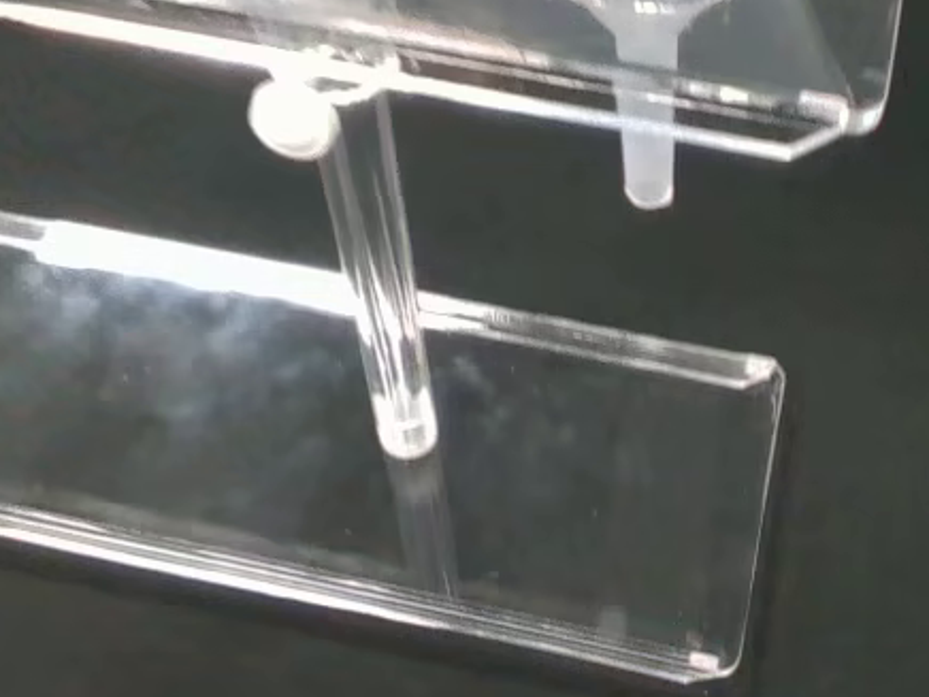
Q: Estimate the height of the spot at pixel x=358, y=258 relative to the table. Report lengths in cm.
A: 9.0 cm
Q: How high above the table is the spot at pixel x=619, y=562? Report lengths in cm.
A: 0.0 cm
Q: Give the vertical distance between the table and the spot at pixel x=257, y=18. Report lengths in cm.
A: 18.6 cm
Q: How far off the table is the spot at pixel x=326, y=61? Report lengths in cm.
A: 18.2 cm
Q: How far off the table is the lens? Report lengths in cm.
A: 32.3 cm
